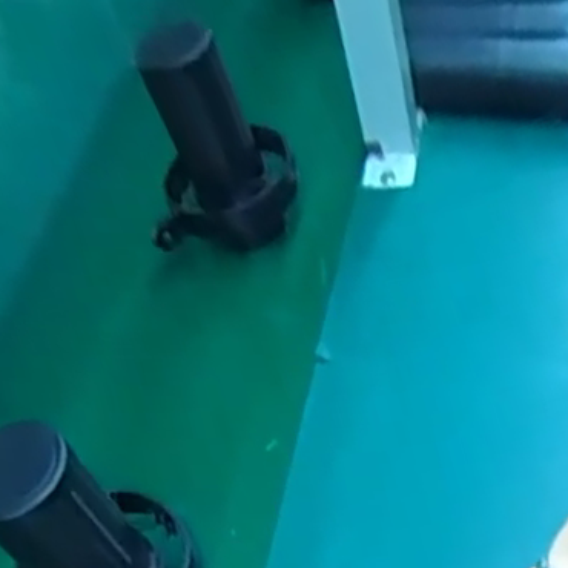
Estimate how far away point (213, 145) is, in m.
0.689
